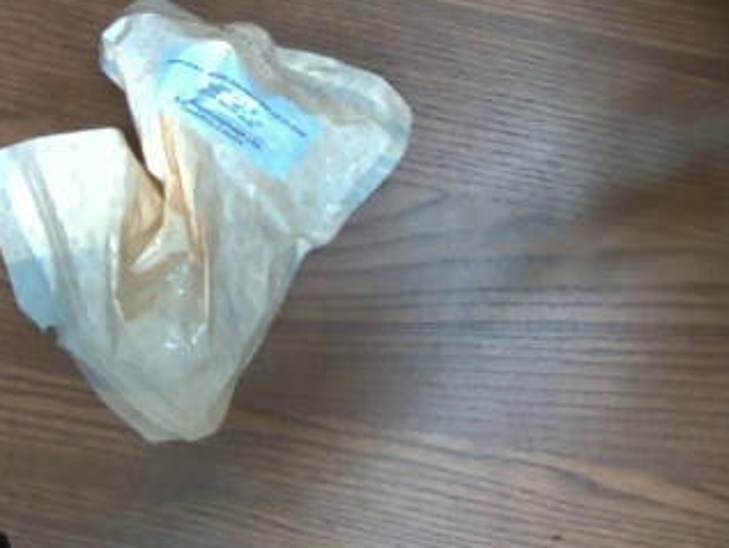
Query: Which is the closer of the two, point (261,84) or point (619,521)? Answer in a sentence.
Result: Point (261,84) is in front.
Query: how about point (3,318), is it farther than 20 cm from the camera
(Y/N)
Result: Y.
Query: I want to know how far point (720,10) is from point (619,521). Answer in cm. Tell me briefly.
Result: 26.4 cm
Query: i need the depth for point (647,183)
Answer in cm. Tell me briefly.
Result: 37.1 cm.
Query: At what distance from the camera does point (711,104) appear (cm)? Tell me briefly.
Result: 37.0 cm, roughly.
